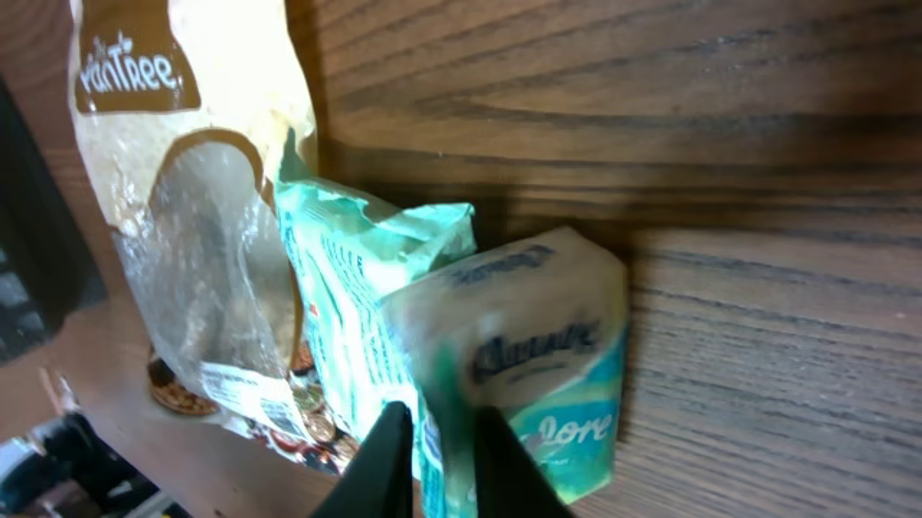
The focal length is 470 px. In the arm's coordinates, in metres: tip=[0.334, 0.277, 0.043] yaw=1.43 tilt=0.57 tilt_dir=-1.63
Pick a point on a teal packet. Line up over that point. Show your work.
Teal packet: at (507, 325)
Spot straight below the gripper: (455, 428)
Gap right in the image ≈ 0.004 m
Gap up in the image ≈ 0.021 m
Image right, in the arm's axes = (cos(yaw), sin(yaw)) = (cos(1.43), sin(1.43)) = (0.140, 0.990)
Image up, in the arm's axes = (-sin(yaw), cos(yaw)) = (-0.990, 0.140)
Move = gap right * image right + gap up * image up = 0.004 * (0.140, 0.990) + 0.021 * (-0.990, 0.140) = (-0.020, 0.007) m
New position = tip + move = (0.334, 0.277) + (-0.020, 0.007) = (0.314, 0.284) m
Distance to move = sqrt((-0.020)^2 + 0.007^2) = 0.021 m
Already lined up (within 0.02 m)? 0.021 >= 0.02, so no
